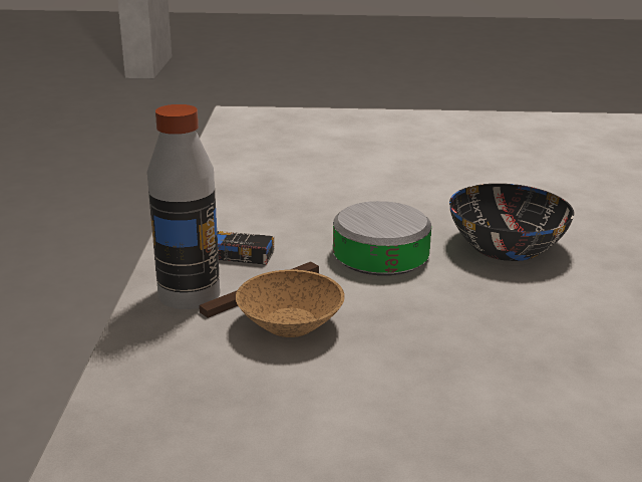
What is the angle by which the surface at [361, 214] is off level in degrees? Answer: 0 degrees
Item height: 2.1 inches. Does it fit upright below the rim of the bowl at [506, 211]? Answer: no
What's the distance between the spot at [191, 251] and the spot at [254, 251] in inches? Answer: 3.7 inches
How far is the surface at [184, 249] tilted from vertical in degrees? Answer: 0 degrees
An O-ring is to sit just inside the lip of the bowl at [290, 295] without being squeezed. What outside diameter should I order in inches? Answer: 3.0 inches
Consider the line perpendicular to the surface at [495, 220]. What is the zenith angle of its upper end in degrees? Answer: 48 degrees
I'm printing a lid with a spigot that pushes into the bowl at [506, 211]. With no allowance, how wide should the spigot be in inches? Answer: 4.1 inches
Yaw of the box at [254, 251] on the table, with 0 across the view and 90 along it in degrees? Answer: 11 degrees
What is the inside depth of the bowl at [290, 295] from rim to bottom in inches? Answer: 0.9 inches
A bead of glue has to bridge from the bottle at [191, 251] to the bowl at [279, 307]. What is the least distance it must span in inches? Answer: 1.1 inches
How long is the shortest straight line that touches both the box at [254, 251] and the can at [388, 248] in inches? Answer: 2.0 inches
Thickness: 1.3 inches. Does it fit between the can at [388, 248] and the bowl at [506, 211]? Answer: no
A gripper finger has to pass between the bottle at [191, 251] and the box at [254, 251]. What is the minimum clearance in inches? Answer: 1.4 inches
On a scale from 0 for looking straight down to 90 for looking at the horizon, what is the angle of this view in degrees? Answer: 64 degrees
